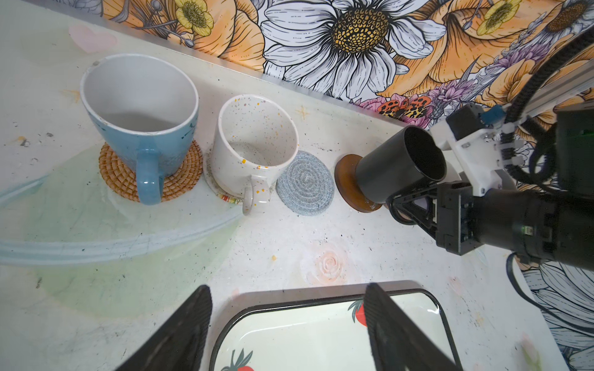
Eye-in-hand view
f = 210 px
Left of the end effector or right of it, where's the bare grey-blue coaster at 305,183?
right
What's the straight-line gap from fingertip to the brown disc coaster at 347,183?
11.9 inches
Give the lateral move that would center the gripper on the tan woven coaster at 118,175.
left 7.4 inches
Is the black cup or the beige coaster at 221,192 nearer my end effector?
the beige coaster
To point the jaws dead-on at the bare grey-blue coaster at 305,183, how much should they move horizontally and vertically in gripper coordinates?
right 1.2 inches, down 2.8 inches
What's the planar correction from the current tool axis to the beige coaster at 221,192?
left 3.4 inches, down 1.9 inches
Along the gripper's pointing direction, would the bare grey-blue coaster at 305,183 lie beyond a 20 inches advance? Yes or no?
no
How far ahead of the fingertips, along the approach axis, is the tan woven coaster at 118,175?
6.0 inches
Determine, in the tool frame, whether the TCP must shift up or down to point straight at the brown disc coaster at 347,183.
down
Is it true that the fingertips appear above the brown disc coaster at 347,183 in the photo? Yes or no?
no
